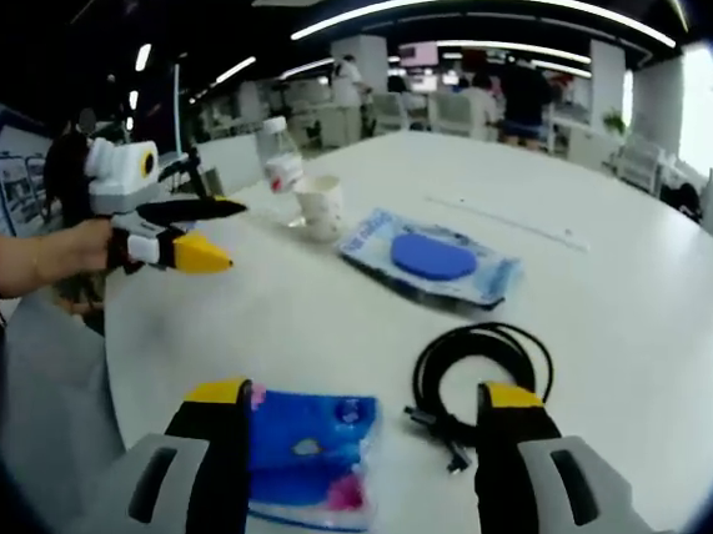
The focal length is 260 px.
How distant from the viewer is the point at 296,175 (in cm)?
37.8

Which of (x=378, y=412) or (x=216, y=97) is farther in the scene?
(x=216, y=97)

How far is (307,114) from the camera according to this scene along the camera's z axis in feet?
14.175

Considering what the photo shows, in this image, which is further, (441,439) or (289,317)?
(289,317)

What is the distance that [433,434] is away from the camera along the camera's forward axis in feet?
0.497

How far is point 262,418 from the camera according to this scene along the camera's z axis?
17.0cm

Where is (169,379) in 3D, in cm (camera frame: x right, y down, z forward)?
(-19.6, 11.8, 20.8)

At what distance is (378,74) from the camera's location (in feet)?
12.356

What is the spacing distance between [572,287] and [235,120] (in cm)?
575.9

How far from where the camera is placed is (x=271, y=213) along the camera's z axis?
18.88 inches

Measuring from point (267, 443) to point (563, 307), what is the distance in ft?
1.009

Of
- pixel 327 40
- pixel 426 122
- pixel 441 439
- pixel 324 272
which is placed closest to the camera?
pixel 441 439

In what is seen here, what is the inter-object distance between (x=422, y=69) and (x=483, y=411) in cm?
374.9

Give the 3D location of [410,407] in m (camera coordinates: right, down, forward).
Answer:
(0.036, 0.095, 0.159)

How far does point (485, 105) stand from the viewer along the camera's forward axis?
1925 millimetres

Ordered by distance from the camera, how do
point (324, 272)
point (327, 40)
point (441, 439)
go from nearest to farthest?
1. point (441, 439)
2. point (324, 272)
3. point (327, 40)

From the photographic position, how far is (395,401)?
184mm

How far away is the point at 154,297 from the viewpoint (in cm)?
32.1

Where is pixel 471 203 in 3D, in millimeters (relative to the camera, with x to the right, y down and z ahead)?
(198, -109, 420)

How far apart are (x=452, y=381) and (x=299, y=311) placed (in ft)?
0.547

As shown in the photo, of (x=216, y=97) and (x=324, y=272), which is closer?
(x=324, y=272)

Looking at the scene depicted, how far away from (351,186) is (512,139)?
7.641 feet

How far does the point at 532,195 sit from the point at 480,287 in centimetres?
33.6
